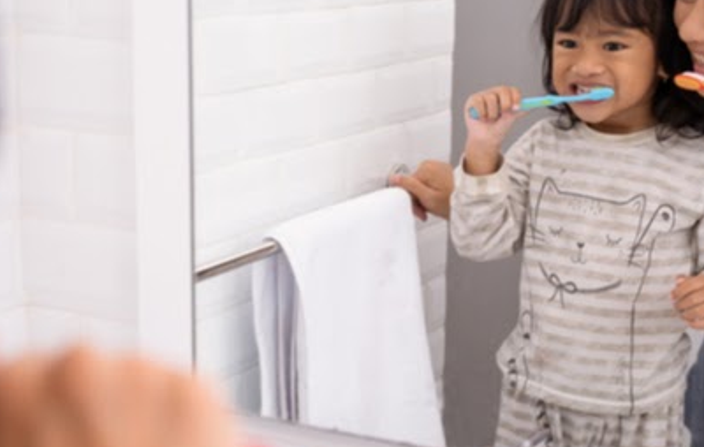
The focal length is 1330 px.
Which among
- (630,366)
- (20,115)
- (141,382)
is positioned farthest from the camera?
(20,115)

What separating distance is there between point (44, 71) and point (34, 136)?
0.06 meters

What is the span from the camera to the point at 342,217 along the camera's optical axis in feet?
3.61

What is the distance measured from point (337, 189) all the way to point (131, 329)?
236 millimetres

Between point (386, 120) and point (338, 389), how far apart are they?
0.74ft

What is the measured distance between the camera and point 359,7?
3.46ft

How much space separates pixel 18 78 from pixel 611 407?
1.96 ft

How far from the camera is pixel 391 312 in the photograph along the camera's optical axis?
1.08 meters

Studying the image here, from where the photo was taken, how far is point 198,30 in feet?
3.60

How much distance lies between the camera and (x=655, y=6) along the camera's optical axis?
0.91m

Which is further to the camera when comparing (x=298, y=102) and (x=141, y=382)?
(x=298, y=102)

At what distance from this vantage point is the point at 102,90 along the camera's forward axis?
1154 mm

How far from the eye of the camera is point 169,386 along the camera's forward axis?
47 cm

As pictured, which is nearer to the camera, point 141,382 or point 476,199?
point 141,382

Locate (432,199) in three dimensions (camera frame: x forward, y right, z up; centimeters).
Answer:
(104, 6, 2)

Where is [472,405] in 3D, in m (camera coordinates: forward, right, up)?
(1.02, 0.09, -0.14)

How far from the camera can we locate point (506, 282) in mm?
1005

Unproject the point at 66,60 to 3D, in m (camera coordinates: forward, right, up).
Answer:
(1.17, -0.25, 0.14)

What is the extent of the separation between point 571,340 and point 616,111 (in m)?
0.17

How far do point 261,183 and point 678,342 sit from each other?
0.38 meters

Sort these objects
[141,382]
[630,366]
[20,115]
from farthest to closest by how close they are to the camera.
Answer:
[20,115]
[630,366]
[141,382]

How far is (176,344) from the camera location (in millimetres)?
1140

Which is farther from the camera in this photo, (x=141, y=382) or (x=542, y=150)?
(x=542, y=150)
